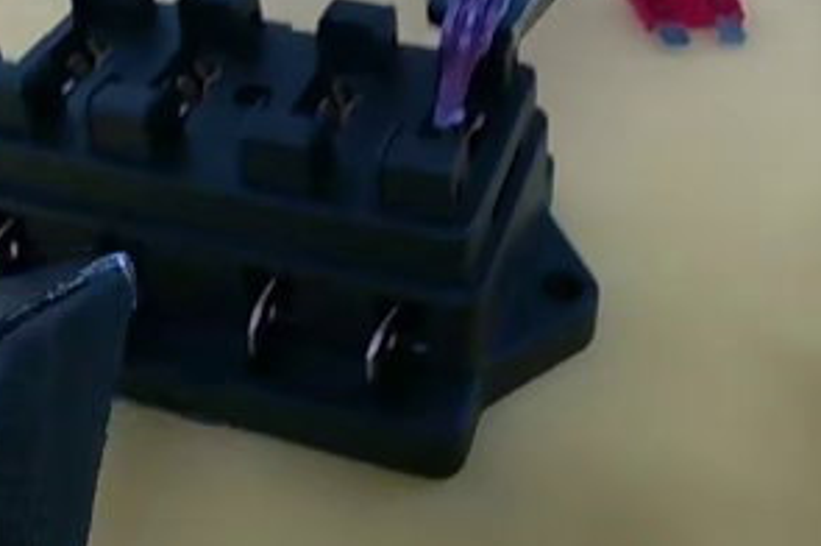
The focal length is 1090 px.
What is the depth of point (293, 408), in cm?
12.9
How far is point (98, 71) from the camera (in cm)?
13.7
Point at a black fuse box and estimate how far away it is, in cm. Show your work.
Position in the image: (357, 274)
Endpoints: (223, 421), (329, 6)
Apparent size = sqrt((329 - 223)^2 + (421 - 6)^2) = 428 px
Real size: about 5.3 cm
Depth = focal length * real size / apparent size = 1090 * 5.3 / 428 = 13.5 cm
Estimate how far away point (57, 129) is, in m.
0.132
